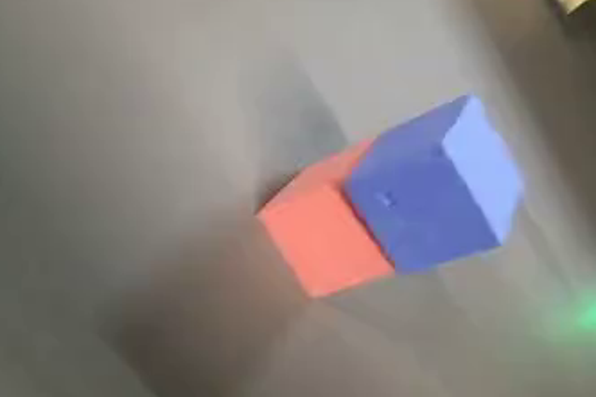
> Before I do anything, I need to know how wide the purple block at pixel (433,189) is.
The purple block at pixel (433,189) is approximately 8.2 centimetres in width.
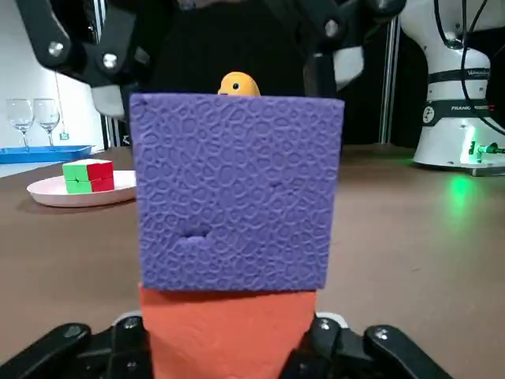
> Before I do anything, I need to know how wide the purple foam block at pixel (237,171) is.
The purple foam block at pixel (237,171) is approximately 6.0 centimetres in width.
